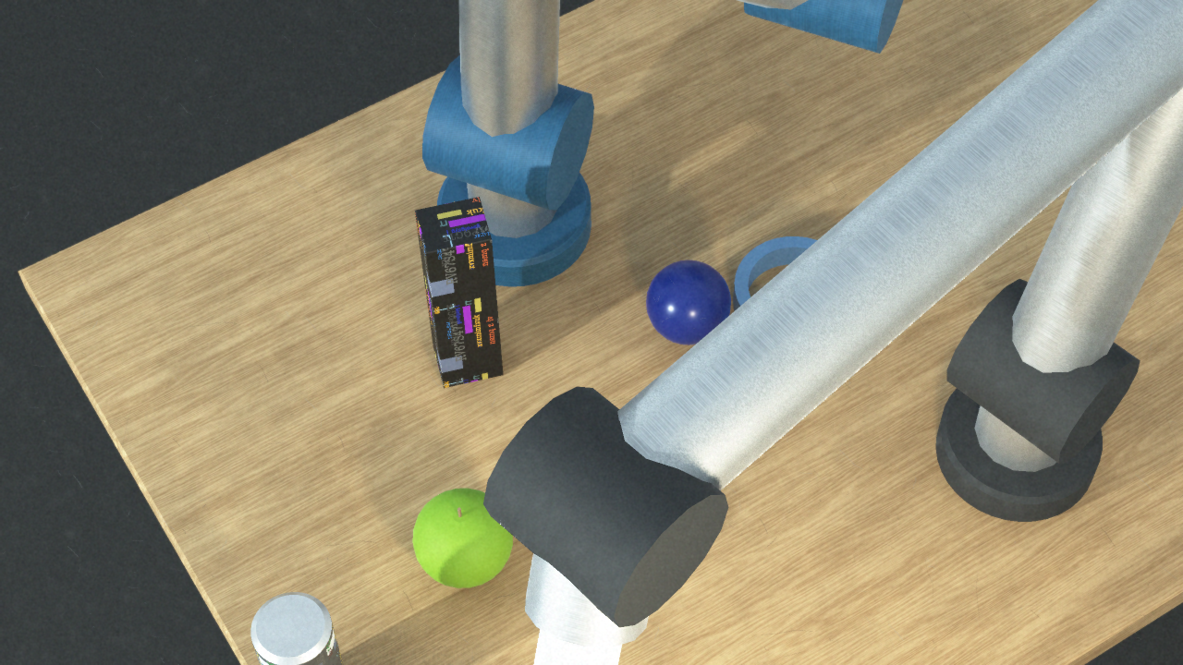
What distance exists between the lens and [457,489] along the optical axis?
57.55 inches

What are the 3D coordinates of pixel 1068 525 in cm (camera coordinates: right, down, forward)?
(35.7, 14.5, 150.3)

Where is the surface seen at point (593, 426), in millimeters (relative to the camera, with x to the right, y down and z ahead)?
(1, 51, 1093)

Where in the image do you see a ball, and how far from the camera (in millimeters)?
(688, 301), 1545 millimeters

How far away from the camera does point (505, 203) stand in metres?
1.576

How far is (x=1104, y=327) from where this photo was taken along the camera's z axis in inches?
53.54

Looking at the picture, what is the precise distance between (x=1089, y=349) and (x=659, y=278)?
0.348 m

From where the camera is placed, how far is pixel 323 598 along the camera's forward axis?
4.840 ft

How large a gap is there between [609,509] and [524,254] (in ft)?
1.846

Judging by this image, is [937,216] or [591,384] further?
[591,384]

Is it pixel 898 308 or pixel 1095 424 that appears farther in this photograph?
pixel 1095 424

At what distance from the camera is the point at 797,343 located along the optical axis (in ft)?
3.607

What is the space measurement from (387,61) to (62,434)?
0.741m

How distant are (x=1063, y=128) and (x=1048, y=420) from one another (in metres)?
0.324

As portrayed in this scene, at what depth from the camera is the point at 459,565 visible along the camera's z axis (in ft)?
4.699

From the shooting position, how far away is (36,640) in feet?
8.003

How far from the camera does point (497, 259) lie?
1.601 meters
